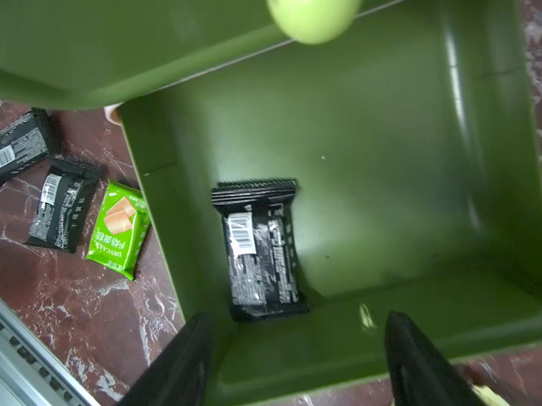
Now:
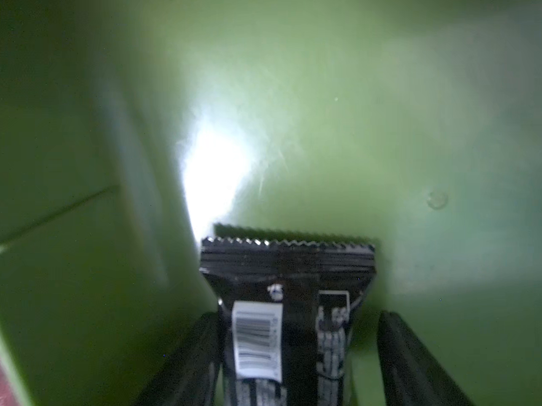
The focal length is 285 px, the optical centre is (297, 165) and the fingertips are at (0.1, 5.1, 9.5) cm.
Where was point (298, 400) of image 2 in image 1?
[265, 262]
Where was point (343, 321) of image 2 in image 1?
[280, 215]
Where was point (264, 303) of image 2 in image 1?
[242, 212]
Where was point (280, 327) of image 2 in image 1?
[251, 223]
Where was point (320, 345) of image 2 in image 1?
[271, 228]
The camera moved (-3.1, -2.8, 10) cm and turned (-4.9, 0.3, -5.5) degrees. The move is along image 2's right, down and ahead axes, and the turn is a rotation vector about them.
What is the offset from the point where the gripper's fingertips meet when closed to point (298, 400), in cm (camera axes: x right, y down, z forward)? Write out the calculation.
Match in image 1: (265, 262)
Lens distortion: small
With the camera's turn undone = (265, 262) rotated by (4.9, -0.3, 5.5) degrees = (257, 232)
Disparity in y = 232 - 400 = -168 px
Pixels from centre = 232 - 165 = 67 px
Depth = (focal length * move down - pixels from centre * move ahead) / disparity = (285 * (-2.8) - 67 * 10) / (-168) = (-798 - 670) / (-168) = -1468 / (-168) = 8.7 cm
Right of the camera ~ 0.0 cm
Down from the camera ~ 6.8 cm
Offset = (right, down, depth) - fingertips = (0.0, 6.8, 8.7) - (0.1, 5.1, 9.5) = (-0.1, 1.7, -0.8) cm
Is that point where the fingertips would close? maybe
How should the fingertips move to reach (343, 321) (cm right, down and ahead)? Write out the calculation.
Match in image 1: (280, 215)
Lens distortion: small
With the camera's turn undone = (280, 215) rotated by (4.9, -0.3, 5.5) degrees = (275, 188)
Disparity in y = 188 - 321 = -133 px
Pixels from centre = 188 - 165 = 23 px
Depth = (focal length * move down - pixels from centre * move ahead) / disparity = (285 * (-2.8) - 23 * 10) / (-133) = (-798 - 230) / (-133) = -1028 / (-133) = 7.7 cm
Right of the camera ~ 1.3 cm
Down from the camera ~ 4.0 cm
Offset = (right, down, depth) - fingertips = (1.3, 4.0, 7.7) - (0.1, 5.1, 9.5) = (1.2, -1.1, -1.8) cm
Is that point where the fingertips would close? maybe
